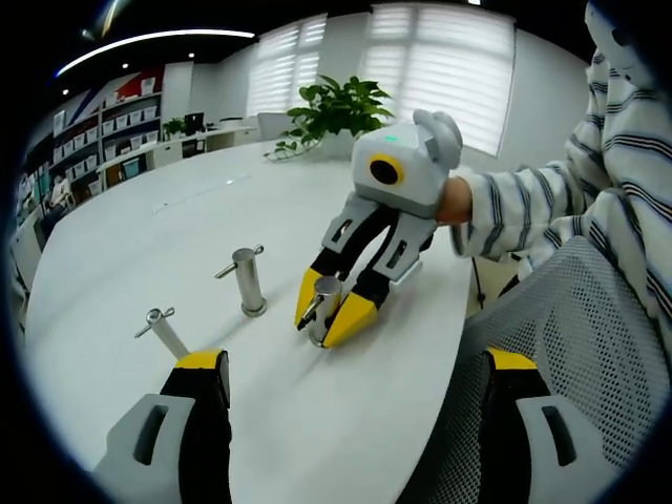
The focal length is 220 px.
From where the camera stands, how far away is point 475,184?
7.91 inches

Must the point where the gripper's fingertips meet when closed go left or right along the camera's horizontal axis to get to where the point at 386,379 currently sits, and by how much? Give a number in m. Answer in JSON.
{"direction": "right", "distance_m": 0.026}

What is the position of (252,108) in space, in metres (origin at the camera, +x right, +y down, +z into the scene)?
(-1.785, -2.692, 3.087)

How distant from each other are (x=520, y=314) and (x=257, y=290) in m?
0.250

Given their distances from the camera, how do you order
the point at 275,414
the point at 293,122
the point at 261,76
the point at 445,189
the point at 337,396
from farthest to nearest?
the point at 261,76 → the point at 293,122 → the point at 445,189 → the point at 337,396 → the point at 275,414

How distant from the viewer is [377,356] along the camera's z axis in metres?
0.181

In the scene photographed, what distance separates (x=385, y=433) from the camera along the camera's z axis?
0.124 metres

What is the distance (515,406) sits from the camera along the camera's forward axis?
0.165 feet

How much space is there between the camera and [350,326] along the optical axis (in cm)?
15.6

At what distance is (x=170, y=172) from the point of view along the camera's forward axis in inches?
22.76

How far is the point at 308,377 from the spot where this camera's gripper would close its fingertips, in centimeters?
6.6

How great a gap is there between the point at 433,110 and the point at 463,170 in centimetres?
110.7

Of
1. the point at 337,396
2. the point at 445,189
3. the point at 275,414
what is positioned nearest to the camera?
the point at 275,414

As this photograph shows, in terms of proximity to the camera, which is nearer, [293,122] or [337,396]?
[337,396]

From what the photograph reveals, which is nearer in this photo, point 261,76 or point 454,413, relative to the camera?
point 454,413

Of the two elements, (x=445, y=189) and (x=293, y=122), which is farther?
(x=293, y=122)

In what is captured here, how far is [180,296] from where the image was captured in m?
0.191

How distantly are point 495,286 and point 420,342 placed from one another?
5.712 feet

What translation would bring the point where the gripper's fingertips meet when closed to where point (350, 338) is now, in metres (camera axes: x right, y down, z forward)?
(-0.004, 0.016, 0.078)

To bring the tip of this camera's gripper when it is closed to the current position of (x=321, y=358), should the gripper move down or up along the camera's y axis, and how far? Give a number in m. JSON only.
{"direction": "down", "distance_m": 0.027}

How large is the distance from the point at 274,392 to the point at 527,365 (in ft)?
0.546

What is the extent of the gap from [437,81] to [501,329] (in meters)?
2.544

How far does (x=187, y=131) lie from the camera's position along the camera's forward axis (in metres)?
2.265

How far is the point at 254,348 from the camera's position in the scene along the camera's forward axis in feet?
0.551

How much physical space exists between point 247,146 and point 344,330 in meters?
1.204

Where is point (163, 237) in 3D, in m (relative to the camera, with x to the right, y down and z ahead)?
(-0.308, -0.032, 0.268)

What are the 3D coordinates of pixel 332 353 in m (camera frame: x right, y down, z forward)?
(-0.016, 0.082, 0.178)
